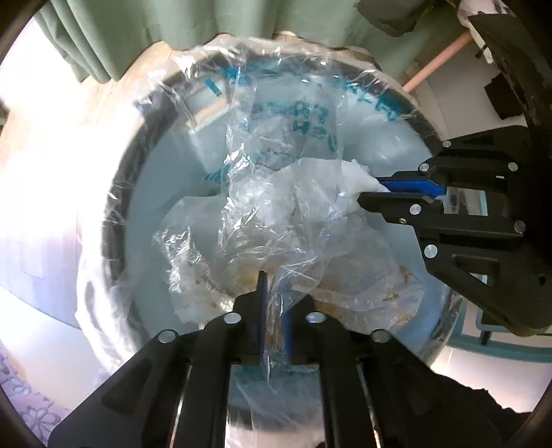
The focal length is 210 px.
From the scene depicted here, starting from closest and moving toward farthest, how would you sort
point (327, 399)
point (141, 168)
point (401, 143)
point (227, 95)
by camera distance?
point (327, 399)
point (141, 168)
point (227, 95)
point (401, 143)

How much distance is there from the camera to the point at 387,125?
0.142 m

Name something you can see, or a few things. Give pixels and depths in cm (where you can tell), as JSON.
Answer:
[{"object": "clear plastic bag", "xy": [276, 213]}, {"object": "round metal bin", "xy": [117, 220], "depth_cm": 7.9}]

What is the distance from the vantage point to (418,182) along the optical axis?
106mm

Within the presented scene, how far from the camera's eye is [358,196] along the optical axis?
0.135 metres

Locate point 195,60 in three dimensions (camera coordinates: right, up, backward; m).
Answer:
(-0.043, 0.089, -0.084)

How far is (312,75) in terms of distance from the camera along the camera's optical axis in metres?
0.117

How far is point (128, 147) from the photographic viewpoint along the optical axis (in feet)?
0.255

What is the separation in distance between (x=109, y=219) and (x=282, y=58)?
13.1 cm

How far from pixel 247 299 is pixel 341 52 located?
749mm

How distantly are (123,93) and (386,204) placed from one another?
630 millimetres

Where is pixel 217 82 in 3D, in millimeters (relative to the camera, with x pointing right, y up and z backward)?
(-33, 81, -99)

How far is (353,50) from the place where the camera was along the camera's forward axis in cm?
50.4

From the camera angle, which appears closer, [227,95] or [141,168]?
[141,168]

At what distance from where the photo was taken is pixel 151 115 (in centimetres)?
8.2

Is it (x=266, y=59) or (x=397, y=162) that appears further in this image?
(x=397, y=162)

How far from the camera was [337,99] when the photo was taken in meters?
0.139

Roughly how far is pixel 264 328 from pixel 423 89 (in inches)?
34.44
